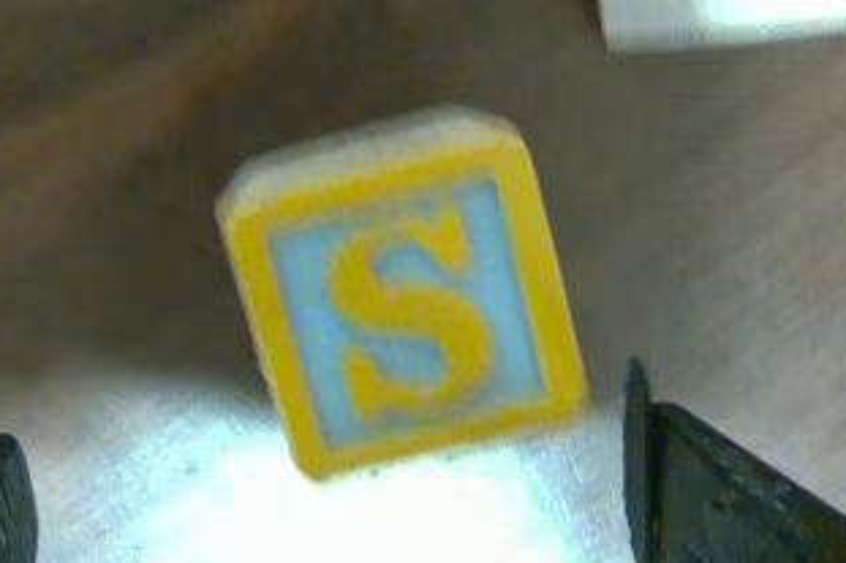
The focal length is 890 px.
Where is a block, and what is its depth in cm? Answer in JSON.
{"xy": [384, 227], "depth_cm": 8.4}
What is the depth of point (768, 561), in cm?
6.8
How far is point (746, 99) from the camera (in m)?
0.114
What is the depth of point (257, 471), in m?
0.119
